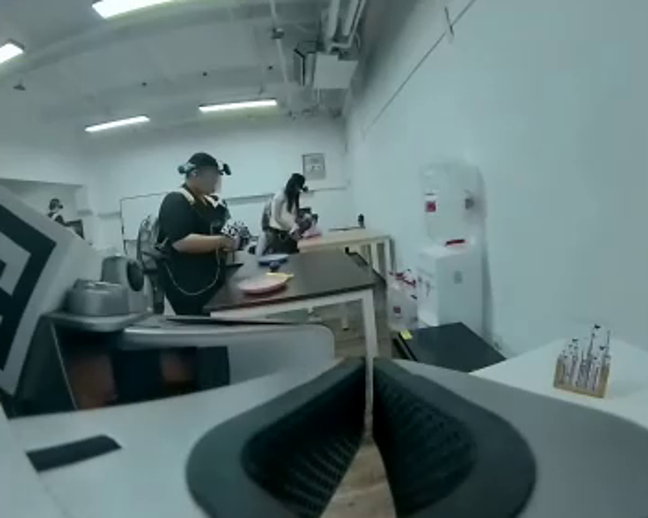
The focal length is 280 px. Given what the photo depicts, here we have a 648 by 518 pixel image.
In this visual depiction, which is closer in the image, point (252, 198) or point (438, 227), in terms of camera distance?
point (438, 227)

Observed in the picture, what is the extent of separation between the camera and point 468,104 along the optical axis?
3.917ft

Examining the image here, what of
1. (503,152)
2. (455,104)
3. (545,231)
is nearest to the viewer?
(545,231)

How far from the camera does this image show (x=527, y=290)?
102.4cm

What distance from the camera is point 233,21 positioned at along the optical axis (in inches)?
93.14

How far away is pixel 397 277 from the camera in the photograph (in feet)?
7.322

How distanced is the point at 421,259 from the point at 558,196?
0.805 metres

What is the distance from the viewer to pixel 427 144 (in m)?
1.768

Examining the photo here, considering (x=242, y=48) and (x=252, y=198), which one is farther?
(x=252, y=198)

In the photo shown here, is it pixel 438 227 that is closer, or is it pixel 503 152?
pixel 503 152

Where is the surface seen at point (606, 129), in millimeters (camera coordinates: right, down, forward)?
(824, -359, 510)

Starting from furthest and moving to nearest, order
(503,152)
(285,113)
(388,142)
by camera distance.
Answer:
1. (285,113)
2. (388,142)
3. (503,152)

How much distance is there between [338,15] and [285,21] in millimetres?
939

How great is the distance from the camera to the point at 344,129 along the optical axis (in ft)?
15.341

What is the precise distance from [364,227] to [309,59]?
98.70 inches

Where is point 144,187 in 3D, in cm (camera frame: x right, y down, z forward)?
(-339.5, -124.3, 479.2)

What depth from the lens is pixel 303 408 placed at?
7.6 cm

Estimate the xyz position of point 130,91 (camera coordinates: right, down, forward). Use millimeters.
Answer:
(-3315, -2607, 3731)

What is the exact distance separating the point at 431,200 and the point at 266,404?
1.430m

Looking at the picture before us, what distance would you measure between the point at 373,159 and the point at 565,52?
9.108ft

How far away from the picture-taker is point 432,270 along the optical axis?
136.0 cm

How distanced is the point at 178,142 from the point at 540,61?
5.459 metres

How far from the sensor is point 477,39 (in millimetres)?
967
